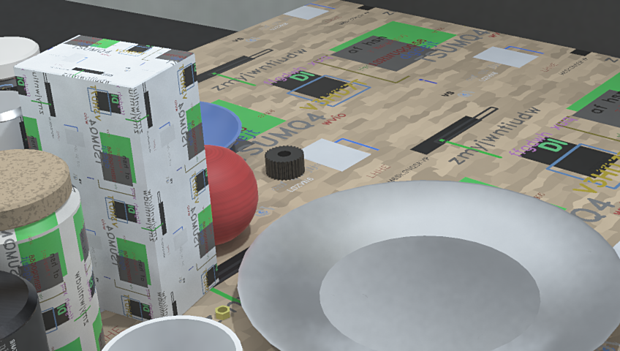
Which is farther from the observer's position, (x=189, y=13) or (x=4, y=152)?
(x=189, y=13)

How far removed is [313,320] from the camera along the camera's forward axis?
656mm

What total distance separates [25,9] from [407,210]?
11.831 feet

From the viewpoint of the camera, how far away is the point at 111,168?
62.6cm

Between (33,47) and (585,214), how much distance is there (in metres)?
0.454

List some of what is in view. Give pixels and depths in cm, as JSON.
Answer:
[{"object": "plate", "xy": [431, 273], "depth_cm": 70.6}, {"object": "gear", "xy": [284, 162], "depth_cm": 84.6}]

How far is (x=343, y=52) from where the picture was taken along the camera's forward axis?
3.715 feet

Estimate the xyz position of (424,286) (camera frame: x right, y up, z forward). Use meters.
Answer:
(0.080, -0.078, 0.692)

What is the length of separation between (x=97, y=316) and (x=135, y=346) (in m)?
0.101

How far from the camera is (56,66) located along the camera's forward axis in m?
0.624

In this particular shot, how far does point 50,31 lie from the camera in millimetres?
3814

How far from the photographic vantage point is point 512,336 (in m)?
0.636

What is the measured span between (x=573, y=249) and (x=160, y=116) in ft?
1.009

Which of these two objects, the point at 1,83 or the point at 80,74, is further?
the point at 1,83

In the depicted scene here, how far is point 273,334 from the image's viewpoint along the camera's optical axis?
621 mm

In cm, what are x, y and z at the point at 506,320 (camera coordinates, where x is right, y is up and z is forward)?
(12.9, -9.6, 65.1)

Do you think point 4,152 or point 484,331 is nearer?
point 4,152

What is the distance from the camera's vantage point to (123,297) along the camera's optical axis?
2.214ft
